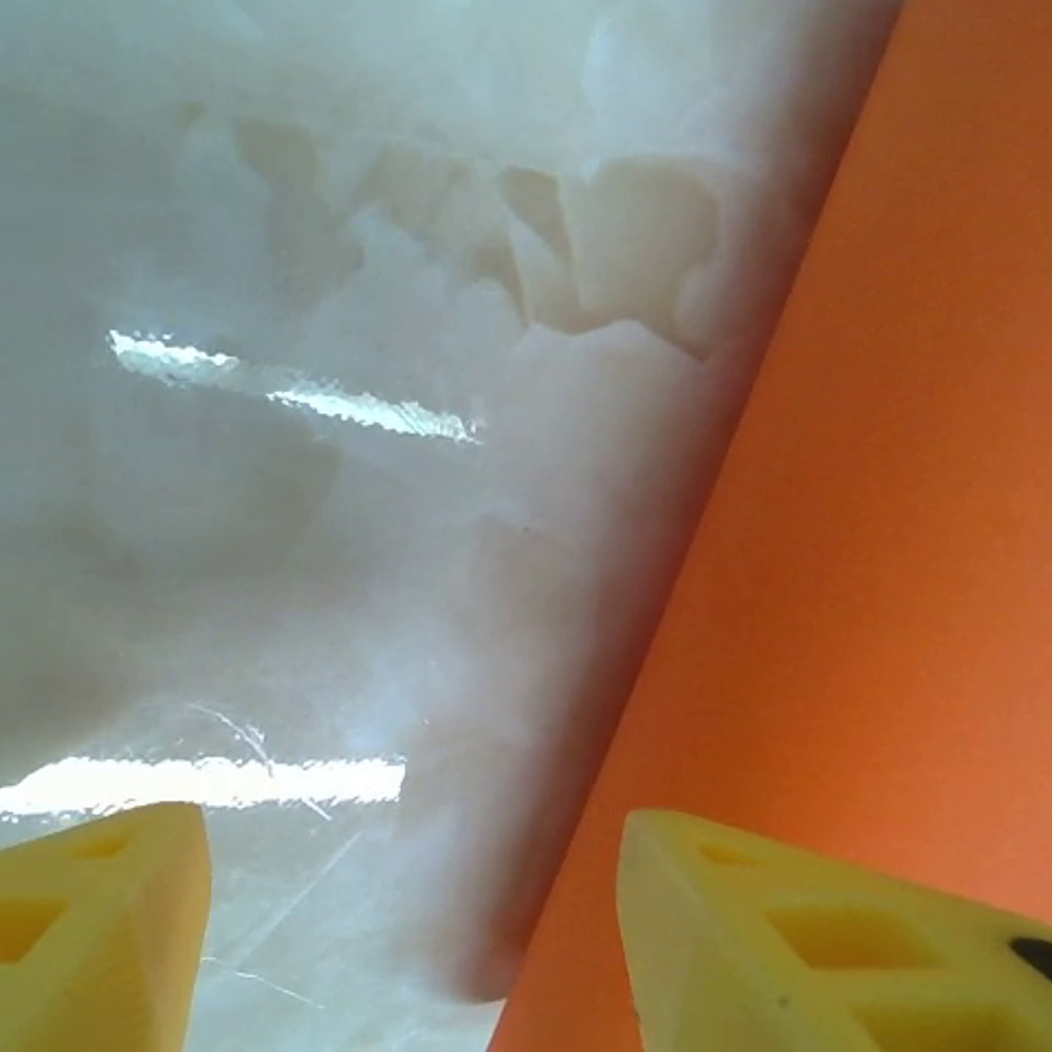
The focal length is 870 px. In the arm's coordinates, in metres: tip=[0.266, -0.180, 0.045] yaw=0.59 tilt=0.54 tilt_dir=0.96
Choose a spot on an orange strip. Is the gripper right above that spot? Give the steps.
Orange strip: pixel (885, 683)
Going straight down, the gripper lands at: (300, 722)
Error right in the picture ≈ 0.062 m
Error up in the picture ≈ 0.010 m
Picture right, in the arm's axes = (cos(yaw), sin(yaw)) = (cos(0.59), sin(0.59)) = (0.831, 0.556)
Picture up, in the arm's axes = (-sin(yaw), cos(yaw)) = (-0.556, 0.831)
Move = error right × picture right + error up × picture up = 0.062 × (0.831, 0.556) + 0.010 × (-0.556, 0.831) = (0.046, 0.043) m
Goal = tip + move = (0.266, -0.180) + (0.046, 0.043) = (0.312, -0.137) m
Distance to move = √(0.046² + 0.043²) = 0.063 m
Lined up (within 0.02 m)? 0.063 ≥ 0.02, so no
